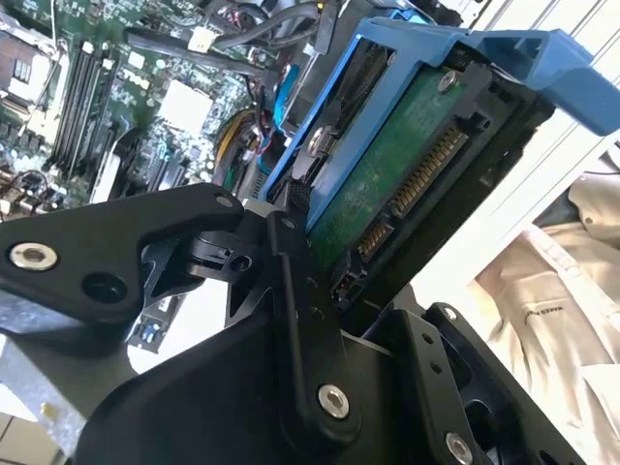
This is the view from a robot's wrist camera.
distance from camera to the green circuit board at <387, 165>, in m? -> It's about 0.105 m away.
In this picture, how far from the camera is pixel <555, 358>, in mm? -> About 566 mm.
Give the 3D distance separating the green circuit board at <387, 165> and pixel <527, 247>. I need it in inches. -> ~27.5 in
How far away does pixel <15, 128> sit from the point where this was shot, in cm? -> About 41.0 cm from the camera.
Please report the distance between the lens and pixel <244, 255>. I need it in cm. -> Depth: 10.6 cm.
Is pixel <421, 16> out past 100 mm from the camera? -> Yes.
